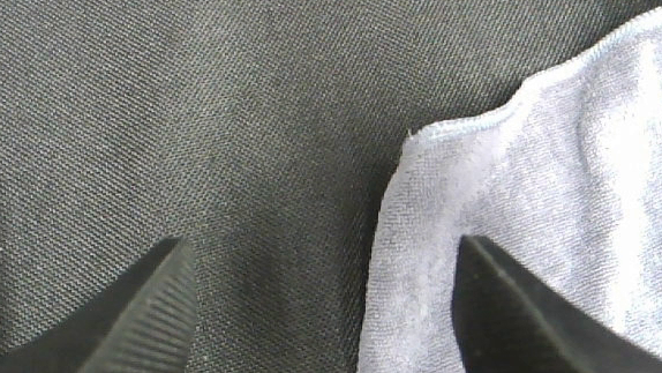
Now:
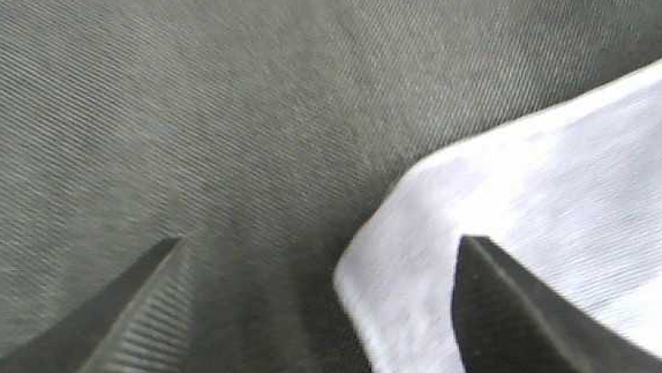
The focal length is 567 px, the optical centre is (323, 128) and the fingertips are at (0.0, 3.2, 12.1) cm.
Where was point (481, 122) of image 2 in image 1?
[541, 26]
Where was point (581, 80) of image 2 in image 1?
out of view
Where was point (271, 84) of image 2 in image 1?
out of view
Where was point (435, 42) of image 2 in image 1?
out of view
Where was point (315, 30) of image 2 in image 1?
out of view
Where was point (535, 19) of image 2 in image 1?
out of view
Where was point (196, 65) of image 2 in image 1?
out of view
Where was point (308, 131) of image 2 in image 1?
[371, 31]
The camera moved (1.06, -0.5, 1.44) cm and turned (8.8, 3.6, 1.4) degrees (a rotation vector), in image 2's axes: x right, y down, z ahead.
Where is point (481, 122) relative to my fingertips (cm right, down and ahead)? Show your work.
In image 1: (541, 26)
Lens distortion: small
With the camera's turn undone = (541, 26) rotated by (-8.8, -3.6, -1.4) degrees = (496, 111)
Shift in x = 496 − 481 = 15 px
Pixels from centre = 496 − 323 = 173 px
Depth = (focal length × move right − pixels from centre × move ahead) / shift = (567 × 1.06 − 173 × 1.44) / 15 = (601.02 − 249.12) / 15 = 351.9 / 15 = 23.5 cm
Right of the camera = (x − centre x) × depth / focal length = (481 − 323) × 23.5 / 567 = 6.5 cm
Down from the camera = (y − centre y) × depth / focal length = (122 − 128) × 23.5 / 567 = -0.2 cm
Offset = (right, down, depth) − fingertips = (6.5, -0.2, 23.5) − (0.0, 3.2, 12.1) = (6.5, -3.4, 11.4) cm
Between the fingers? no
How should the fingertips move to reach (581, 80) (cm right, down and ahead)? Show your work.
In image 1: out of view, so can't triangulate
Depth ≈ 24.9 cm
Right of the camera = (x − centre x) × depth / focal length = (581 − 323) × 24.9 / 567 = 11.3 cm
Down from the camera = (y − centre y) × depth / focal length = (80 − 128) × 24.9 / 567 = -2.1 cm
Offset = (right, down, depth) − fingertips = (11.3, -2.1, 24.9) − (0.0, 3.2, 12.1) = (11.3, -5.3, 12.8) cm
Between the fingers? no
